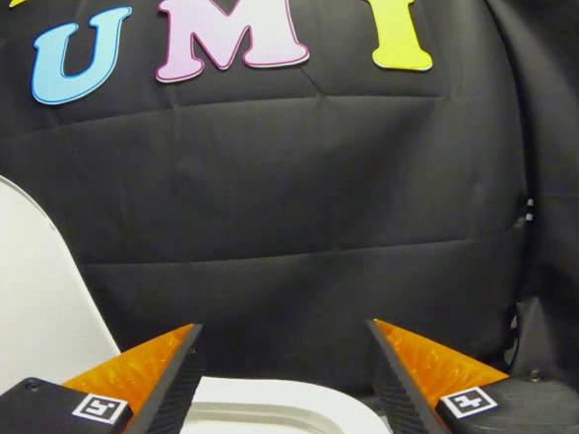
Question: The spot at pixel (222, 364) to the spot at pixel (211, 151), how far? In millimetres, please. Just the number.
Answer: 612

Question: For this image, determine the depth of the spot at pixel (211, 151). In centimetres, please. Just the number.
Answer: 64.0

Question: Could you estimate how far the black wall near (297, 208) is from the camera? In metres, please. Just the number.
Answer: 0.676

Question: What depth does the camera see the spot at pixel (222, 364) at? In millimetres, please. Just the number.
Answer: 733

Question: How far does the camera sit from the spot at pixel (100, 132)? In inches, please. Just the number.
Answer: 23.9

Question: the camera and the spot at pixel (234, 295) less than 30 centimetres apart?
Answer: Nope

